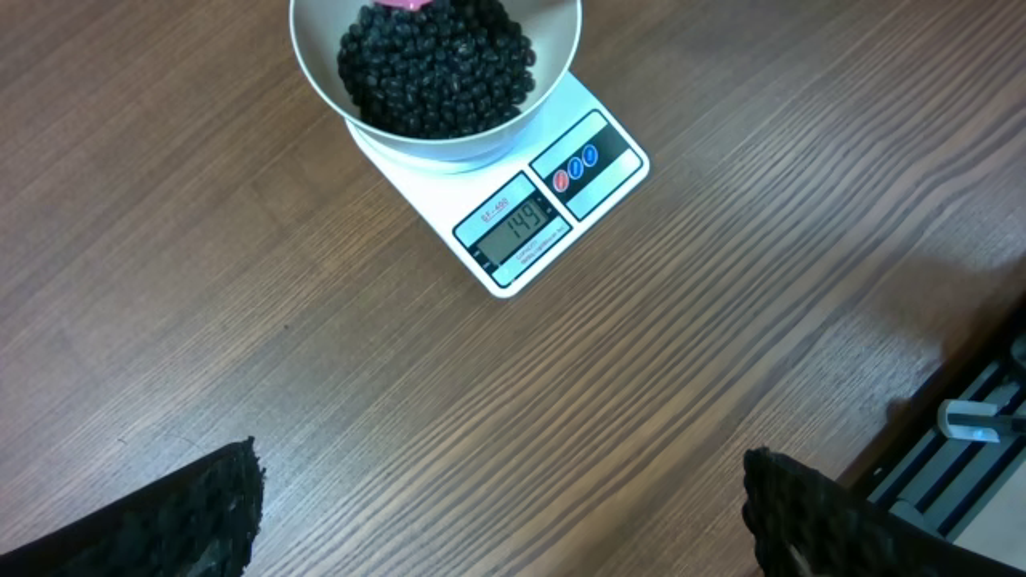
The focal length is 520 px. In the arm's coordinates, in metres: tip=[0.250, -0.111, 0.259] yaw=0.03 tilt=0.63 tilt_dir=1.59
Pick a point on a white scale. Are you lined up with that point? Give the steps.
White scale: pixel (515, 209)
Where the gripper would land if lowered vertically: (510, 404)
Gap right in the image ≈ 0.002 m
Gap up in the image ≈ 0.135 m
Image right, in the arm's axes = (cos(yaw), sin(yaw)) = (cos(0.03), sin(0.03)) = (1.000, 0.030)
Image up, in the arm's axes = (-sin(yaw), cos(yaw)) = (-0.030, 1.000)
Move = gap right × image right + gap up × image up = 0.002 × (1.000, 0.030) + 0.135 × (-0.030, 1.000) = (-0.002, 0.135) m
Goal = tip + move = (0.250, -0.111) + (-0.002, 0.135) = (0.248, 0.024) m
Distance to move = √((-0.002)² + 0.135²) = 0.135 m
Lined up (within 0.02 m)? 0.135 ≥ 0.02, so no
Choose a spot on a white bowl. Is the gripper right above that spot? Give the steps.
White bowl: pixel (550, 45)
Where the gripper would land if lowered vertically: (510, 404)
Gap right in the image ≈ 0.024 m
Gap up in the image ≈ 0.233 m
Image right, in the arm's axes = (cos(yaw), sin(yaw)) = (cos(0.03), sin(0.03)) = (1.000, 0.030)
Image up, in the arm's axes = (-sin(yaw), cos(yaw)) = (-0.030, 1.000)
Move = gap right × image right + gap up × image up = 0.024 × (1.000, 0.030) + 0.233 × (-0.030, 1.000) = (0.017, 0.234) m
Goal = tip + move = (0.250, -0.111) + (0.017, 0.234) = (0.267, 0.123) m
Distance to move = √(0.017² + 0.234²) = 0.235 m
Lined up (within 0.02 m)? 0.235 ≥ 0.02, so no
